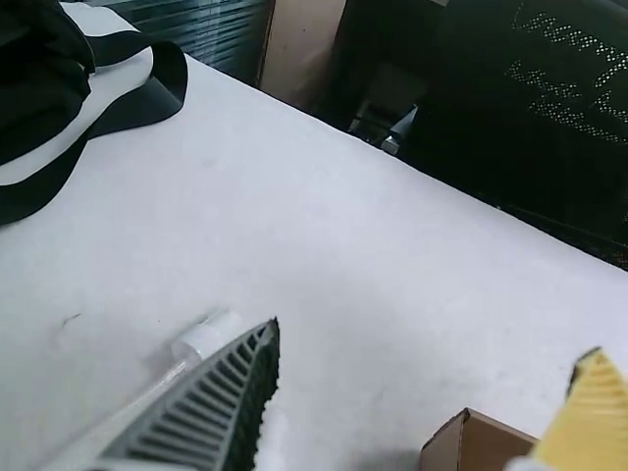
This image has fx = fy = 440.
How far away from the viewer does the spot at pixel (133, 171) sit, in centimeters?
34.3 cm

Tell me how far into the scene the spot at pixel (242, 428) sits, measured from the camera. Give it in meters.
0.087 m

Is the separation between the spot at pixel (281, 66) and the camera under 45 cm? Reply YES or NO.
NO

